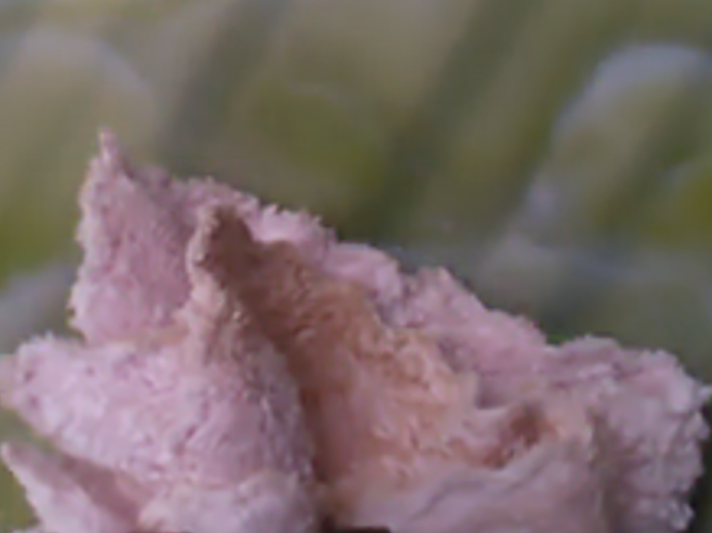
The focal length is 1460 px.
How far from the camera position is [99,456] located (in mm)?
199

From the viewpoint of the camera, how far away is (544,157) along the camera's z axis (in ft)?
0.907

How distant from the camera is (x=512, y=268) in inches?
10.96

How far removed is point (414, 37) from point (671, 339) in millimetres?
74

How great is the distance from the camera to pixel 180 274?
0.711 ft

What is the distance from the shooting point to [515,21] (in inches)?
10.77

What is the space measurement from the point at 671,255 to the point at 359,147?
6.2 centimetres

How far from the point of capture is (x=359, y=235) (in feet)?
0.906

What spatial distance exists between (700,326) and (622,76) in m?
0.049

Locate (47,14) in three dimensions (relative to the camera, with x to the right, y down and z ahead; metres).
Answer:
(-0.058, -0.047, 0.268)

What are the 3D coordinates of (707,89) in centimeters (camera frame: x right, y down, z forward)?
(6.6, -3.3, 27.7)

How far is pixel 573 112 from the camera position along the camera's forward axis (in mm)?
276

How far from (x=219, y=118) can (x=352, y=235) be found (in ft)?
0.109

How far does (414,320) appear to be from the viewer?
23.8cm

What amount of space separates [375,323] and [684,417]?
2.20 inches

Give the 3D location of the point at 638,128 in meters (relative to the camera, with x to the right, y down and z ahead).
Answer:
(0.053, -0.026, 0.277)

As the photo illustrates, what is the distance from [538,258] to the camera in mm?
278
